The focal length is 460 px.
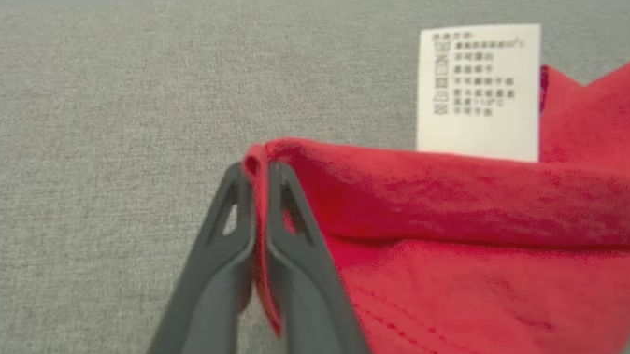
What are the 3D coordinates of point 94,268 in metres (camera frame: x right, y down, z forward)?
(-0.076, 0.032, 0.150)

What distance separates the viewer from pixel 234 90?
22.7cm

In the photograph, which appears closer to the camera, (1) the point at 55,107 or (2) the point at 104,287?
(2) the point at 104,287

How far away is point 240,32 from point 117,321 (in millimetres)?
195

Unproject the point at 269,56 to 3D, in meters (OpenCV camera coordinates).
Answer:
(-0.025, -0.068, 0.254)

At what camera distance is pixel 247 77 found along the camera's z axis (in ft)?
0.778

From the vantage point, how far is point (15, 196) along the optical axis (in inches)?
6.57

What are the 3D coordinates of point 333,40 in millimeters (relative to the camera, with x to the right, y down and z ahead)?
(11, -82, 274)

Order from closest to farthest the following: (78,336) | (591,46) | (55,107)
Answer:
(78,336), (55,107), (591,46)

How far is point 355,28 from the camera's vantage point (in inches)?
11.46

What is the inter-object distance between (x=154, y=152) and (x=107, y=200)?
31 mm

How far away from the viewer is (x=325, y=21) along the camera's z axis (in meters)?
0.296

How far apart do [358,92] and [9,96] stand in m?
0.178

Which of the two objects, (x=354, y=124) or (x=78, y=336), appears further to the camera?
(x=354, y=124)

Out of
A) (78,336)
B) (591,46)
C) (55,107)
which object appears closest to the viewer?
(78,336)

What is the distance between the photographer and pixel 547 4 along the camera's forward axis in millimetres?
343

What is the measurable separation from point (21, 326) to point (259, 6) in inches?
9.96

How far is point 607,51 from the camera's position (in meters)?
0.291

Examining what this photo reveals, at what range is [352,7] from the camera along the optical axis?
32.2 cm

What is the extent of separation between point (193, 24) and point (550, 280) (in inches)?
9.41

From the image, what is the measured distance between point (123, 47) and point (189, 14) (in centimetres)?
6.2

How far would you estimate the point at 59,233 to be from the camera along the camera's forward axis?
0.158m
